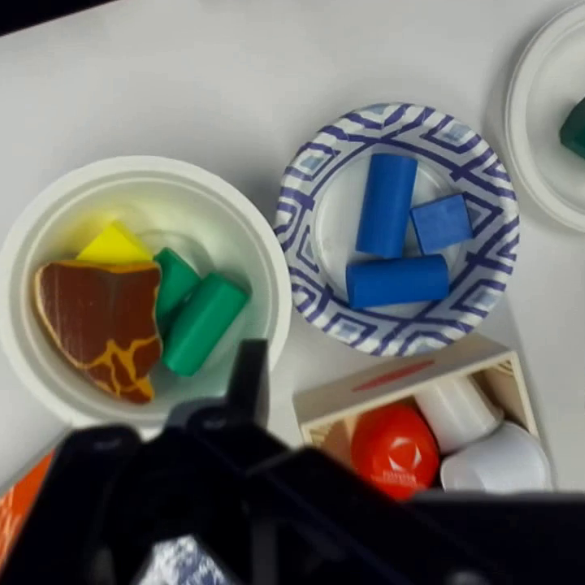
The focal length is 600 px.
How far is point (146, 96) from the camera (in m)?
0.36
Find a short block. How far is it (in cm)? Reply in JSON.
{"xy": [441, 223], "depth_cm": 38.9}
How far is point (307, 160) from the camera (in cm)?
35.0
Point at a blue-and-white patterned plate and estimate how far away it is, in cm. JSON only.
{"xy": [497, 252], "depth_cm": 38.2}
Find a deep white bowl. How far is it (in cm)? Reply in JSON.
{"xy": [132, 171], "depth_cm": 31.1}
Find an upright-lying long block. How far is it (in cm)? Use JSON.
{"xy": [387, 204], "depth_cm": 37.3}
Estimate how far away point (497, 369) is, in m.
0.38
